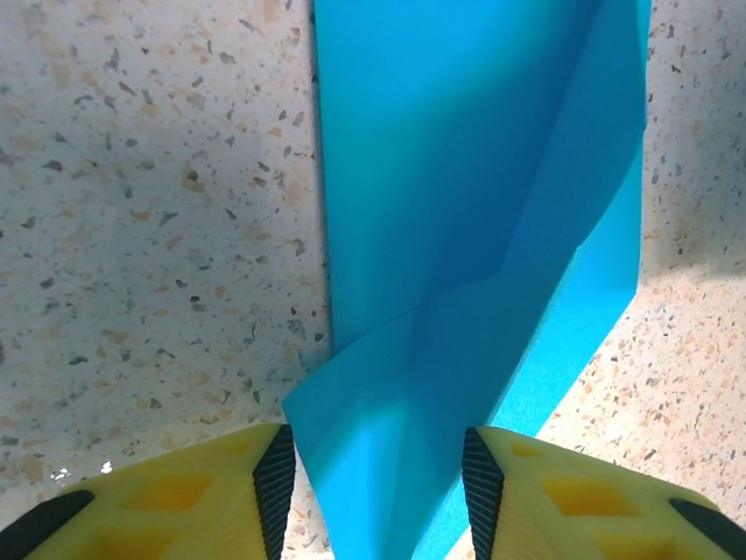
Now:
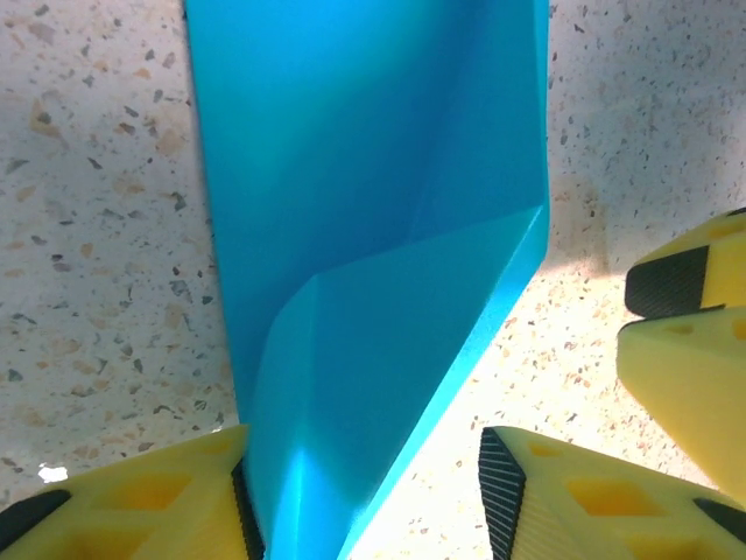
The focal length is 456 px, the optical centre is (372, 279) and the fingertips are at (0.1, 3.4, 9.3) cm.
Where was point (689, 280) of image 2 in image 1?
out of view
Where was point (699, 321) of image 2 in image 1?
out of view
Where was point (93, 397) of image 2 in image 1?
[217, 424]
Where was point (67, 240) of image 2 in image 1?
[204, 284]
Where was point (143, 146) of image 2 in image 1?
[272, 197]
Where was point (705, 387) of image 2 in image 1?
out of view
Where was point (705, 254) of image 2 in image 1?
out of view
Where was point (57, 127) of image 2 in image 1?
[202, 183]
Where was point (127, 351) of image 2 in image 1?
[248, 384]
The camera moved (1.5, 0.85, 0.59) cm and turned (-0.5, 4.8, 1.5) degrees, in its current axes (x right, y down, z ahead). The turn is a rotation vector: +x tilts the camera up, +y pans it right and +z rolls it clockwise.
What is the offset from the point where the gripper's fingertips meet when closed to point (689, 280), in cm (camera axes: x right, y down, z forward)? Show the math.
Same point in image 1: out of view, so can't triangulate
Depth by eye ≈ 13.1 cm
Right of the camera = (x − centre x) × depth ÷ focal length = (689 − 372) × 13.1 ÷ 456 = 9.1 cm
Down from the camera = (y − centre y) × depth ÷ focal length = (280 − 279) × 13.1 ÷ 456 = 0.0 cm
Offset = (right, down, depth) − fingertips = (9.1, 0.0, 13.1) − (0.1, 3.4, 9.3) = (9.0, -3.4, 3.8) cm
Between the fingers? no
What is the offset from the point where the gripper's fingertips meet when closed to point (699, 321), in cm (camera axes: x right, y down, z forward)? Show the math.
Same point in image 1: out of view, so can't triangulate
Depth by eye ≈ 9.5 cm
Right of the camera = (x − centre x) × depth ÷ focal length = (699 − 372) × 9.5 ÷ 456 = 6.8 cm
Down from the camera = (y − centre y) × depth ÷ focal length = (321 − 279) × 9.5 ÷ 456 = 0.9 cm
Offset = (right, down, depth) − fingertips = (6.8, 0.9, 9.5) − (0.1, 3.4, 9.3) = (6.7, -2.5, 0.2) cm
Between the fingers? no
